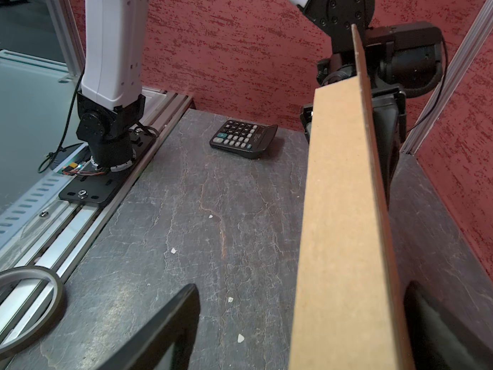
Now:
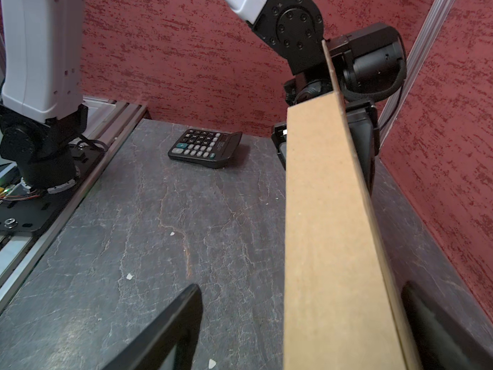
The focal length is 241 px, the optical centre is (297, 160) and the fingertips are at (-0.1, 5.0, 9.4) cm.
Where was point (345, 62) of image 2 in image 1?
[385, 52]
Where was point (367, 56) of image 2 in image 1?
[406, 52]
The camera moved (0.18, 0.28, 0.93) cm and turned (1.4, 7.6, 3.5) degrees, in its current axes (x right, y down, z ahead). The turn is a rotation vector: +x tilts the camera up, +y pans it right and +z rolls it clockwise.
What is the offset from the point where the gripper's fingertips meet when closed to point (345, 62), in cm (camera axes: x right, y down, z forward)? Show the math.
Same point in image 1: (385, 52)
Lens distortion: small
Without the rotation = (385, 52) rotated by (-1.4, -7.6, -3.5) degrees = (343, 59)
Shift in y = 59 − 62 = -3 px, too small to triangulate
Depth ≈ 26.8 cm
Right of the camera ≈ 5.3 cm
Down from the camera ≈ -10.3 cm
Offset = (right, down, depth) − fingertips = (5.3, -10.3, 26.8) − (-0.1, 5.0, 9.4) = (5.4, -15.3, 17.4) cm
Would closing now pinch that exact spot? no
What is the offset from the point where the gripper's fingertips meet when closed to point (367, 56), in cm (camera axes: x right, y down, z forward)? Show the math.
Same point in image 1: (406, 52)
Lens distortion: small
Without the rotation = (406, 52) rotated by (-1.4, -7.6, -3.5) degrees = (362, 59)
Shift in x = 362 − 367 = -5 px, too small to triangulate
Depth ≈ 26.2 cm
Right of the camera ≈ 7.6 cm
Down from the camera ≈ -10.6 cm
Offset = (right, down, depth) − fingertips = (7.6, -10.6, 26.2) − (-0.1, 5.0, 9.4) = (7.7, -15.6, 16.8) cm
Would closing now pinch that exact spot? no
